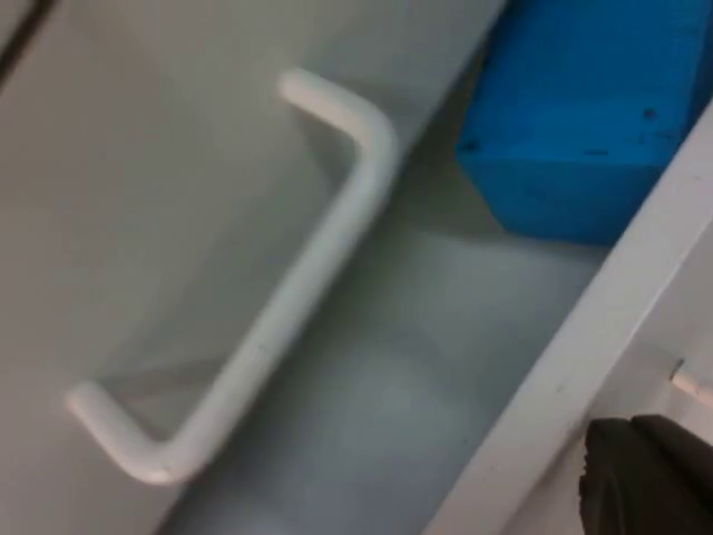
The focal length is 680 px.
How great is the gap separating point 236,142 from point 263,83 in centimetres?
1.1

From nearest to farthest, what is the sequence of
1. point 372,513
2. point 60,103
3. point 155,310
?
point 60,103 < point 155,310 < point 372,513

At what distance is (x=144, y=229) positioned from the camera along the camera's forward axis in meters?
0.12

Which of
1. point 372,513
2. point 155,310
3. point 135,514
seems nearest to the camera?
point 155,310

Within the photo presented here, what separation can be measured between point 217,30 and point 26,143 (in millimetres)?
33

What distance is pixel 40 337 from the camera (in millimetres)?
111

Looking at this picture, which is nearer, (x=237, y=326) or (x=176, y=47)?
(x=176, y=47)

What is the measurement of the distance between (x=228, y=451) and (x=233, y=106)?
5.19 inches

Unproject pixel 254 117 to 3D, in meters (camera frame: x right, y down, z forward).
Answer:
(-0.019, -0.029, 0.121)

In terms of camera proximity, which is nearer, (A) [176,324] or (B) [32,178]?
(B) [32,178]

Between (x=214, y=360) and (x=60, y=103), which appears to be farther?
(x=214, y=360)

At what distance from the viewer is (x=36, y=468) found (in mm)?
122

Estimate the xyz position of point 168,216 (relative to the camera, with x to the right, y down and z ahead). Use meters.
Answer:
(-0.033, -0.011, 0.118)

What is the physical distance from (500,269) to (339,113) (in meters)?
0.10

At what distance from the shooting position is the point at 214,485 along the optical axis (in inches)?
8.46

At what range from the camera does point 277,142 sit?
0.417 feet

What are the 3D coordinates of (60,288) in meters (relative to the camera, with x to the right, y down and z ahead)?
(-0.048, 0.001, 0.110)

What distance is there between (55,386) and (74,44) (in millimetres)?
57

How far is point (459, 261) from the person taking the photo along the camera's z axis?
0.21 m

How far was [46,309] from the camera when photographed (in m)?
0.11

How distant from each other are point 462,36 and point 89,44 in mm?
83

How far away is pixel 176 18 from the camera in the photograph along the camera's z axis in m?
0.10

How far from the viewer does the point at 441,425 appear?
19.6cm
